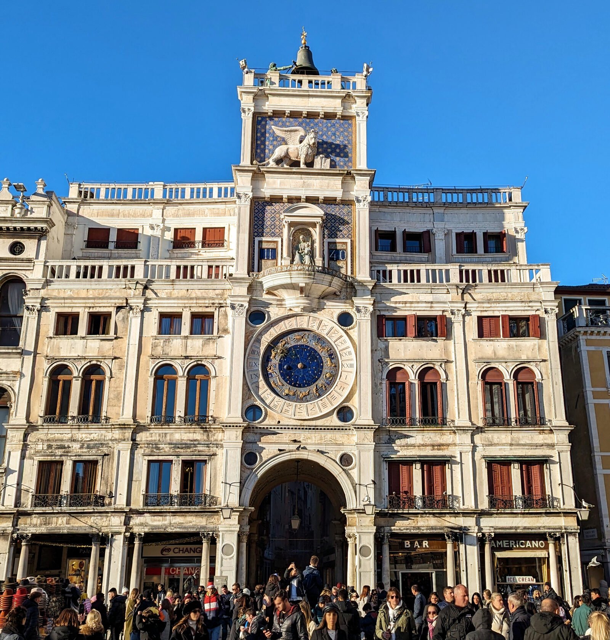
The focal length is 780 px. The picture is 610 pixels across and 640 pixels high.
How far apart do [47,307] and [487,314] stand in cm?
2333

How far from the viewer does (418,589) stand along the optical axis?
771 inches

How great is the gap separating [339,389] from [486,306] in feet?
29.7

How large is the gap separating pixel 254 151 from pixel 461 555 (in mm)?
24225

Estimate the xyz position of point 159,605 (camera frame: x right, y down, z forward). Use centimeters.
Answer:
(-502, 982, 2689)

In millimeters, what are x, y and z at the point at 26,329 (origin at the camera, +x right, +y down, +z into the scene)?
(-14612, 499, 40969)

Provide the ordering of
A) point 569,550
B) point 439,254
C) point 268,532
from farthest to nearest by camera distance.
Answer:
point 268,532 → point 439,254 → point 569,550

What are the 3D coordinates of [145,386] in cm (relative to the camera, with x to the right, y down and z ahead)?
(-815, 342, 4003)

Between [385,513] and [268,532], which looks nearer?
[385,513]

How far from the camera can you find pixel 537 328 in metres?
41.0

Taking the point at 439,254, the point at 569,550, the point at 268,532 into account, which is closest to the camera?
the point at 569,550

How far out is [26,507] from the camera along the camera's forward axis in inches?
1490

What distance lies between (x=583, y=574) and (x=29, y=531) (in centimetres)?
2779

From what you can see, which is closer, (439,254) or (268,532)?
(439,254)

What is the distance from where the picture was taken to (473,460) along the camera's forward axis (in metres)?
39.0

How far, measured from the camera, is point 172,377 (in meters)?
40.2

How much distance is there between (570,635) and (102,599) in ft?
46.6

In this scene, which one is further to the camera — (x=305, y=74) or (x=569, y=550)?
(x=305, y=74)

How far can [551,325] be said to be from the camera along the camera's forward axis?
41125 millimetres

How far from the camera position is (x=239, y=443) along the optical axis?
1516 inches

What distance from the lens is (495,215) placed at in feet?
158

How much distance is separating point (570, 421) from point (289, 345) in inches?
677

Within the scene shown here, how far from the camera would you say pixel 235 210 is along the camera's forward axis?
47531mm
